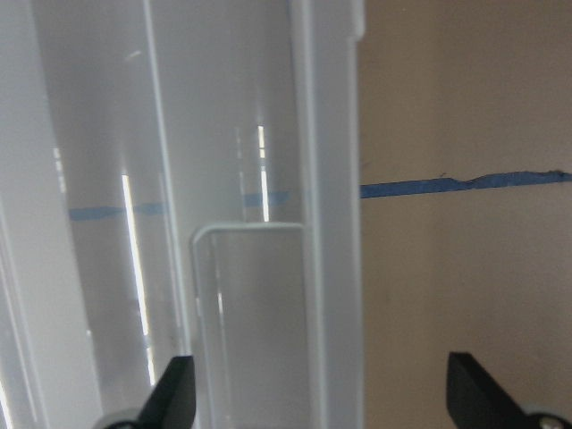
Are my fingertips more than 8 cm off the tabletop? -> yep
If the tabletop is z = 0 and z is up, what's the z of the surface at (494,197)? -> approx. 0.0 cm
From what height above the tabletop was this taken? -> approx. 30.9 cm
